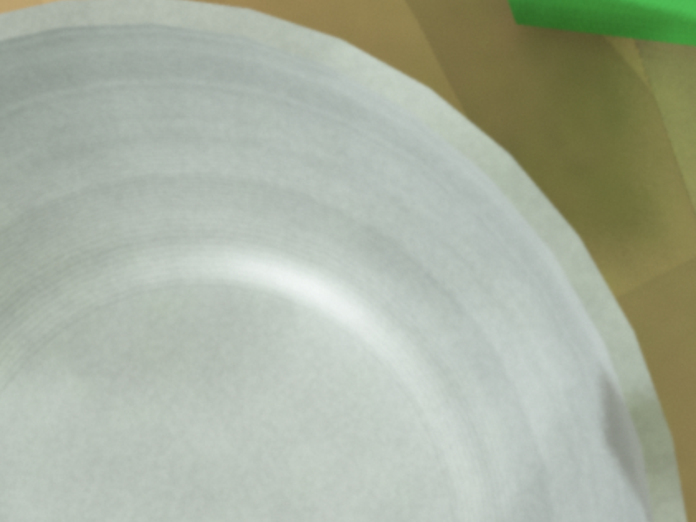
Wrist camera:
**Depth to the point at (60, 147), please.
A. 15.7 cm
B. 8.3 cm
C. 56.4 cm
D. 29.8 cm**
A

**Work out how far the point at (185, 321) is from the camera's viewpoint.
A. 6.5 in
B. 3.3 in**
A

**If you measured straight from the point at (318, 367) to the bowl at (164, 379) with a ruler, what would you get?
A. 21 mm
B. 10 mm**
A

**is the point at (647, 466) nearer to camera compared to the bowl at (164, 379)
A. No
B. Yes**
B

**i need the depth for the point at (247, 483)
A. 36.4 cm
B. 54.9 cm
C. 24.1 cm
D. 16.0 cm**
D

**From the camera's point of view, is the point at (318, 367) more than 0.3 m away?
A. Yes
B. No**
B

